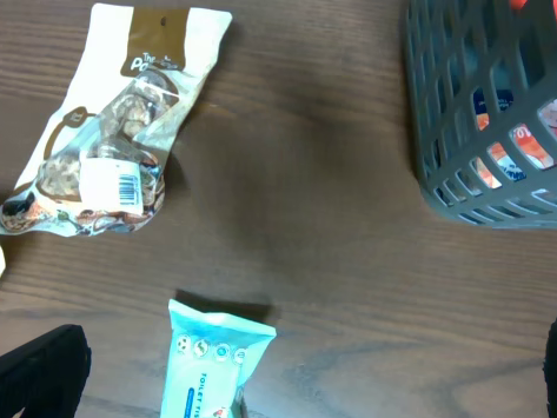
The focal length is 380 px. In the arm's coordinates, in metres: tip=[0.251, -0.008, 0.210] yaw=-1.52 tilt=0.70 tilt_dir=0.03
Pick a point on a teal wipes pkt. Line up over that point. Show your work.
Teal wipes pkt: at (213, 371)
Spot straight below the gripper: (263, 318)
Gap right in the picture ≈ -0.035 m
Gap up in the picture ≈ -0.034 m
Picture right, in the arm's axes = (cos(yaw), sin(yaw)) = (cos(-1.52), sin(-1.52)) = (0.051, -0.999)
Picture up, in the arm's axes = (-sin(yaw), cos(yaw)) = (0.999, 0.051)
Move = gap right · picture right + gap up · picture up = -0.035 · (0.051, -0.999) + (-0.034) · (0.999, 0.051) = (-0.036, 0.033) m
Target = tip + move = (0.251, -0.008) + (-0.036, 0.033) = (0.215, 0.025) m
Length of the move = √((-0.036)² + 0.033²) = 0.049 m
Already lined up (within 0.02 m)? 0.049 ≥ 0.02, so no
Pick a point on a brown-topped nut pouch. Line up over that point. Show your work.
Brown-topped nut pouch: at (119, 130)
Spot straight below the gripper: (263, 318)
Gap right in the picture ≈ -0.117 m
Gap up in the picture ≈ 0.145 m
Picture right, in the arm's axes = (cos(yaw), sin(yaw)) = (cos(-1.52), sin(-1.52)) = (0.051, -0.999)
Picture up, in the arm's axes = (-sin(yaw), cos(yaw)) = (0.999, 0.051)
Move = gap right · picture right + gap up · picture up = -0.117 · (0.051, -0.999) + 0.145 · (0.999, 0.051) = (0.139, 0.124) m
Target = tip + move = (0.251, -0.008) + (0.139, 0.124) = (0.390, 0.116) m
Length of the move = √(0.139² + 0.124²) = 0.186 m
Already lined up (within 0.02 m)? 0.186 ≥ 0.02, so no
